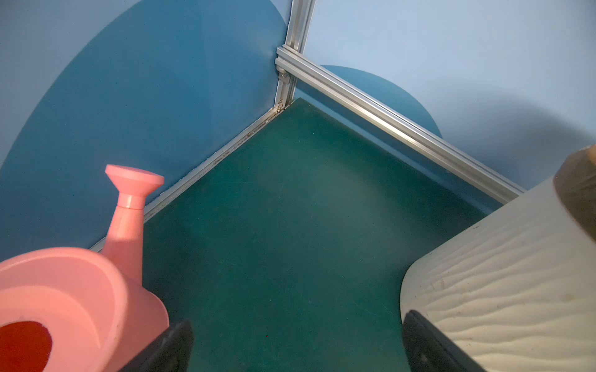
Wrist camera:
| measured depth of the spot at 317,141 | 0.441 m |
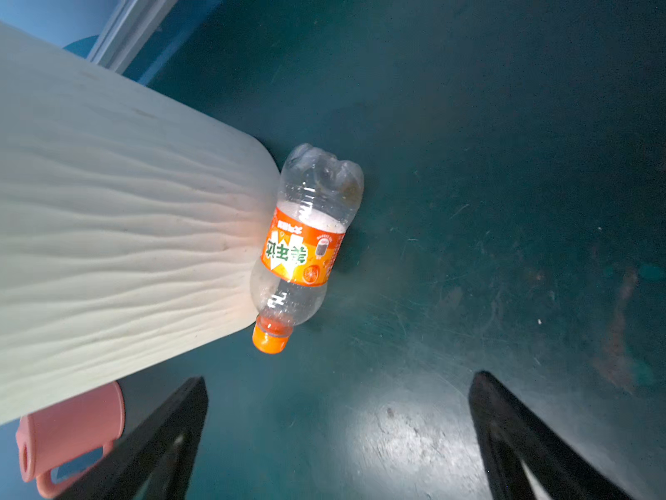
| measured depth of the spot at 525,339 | 0.166 m |
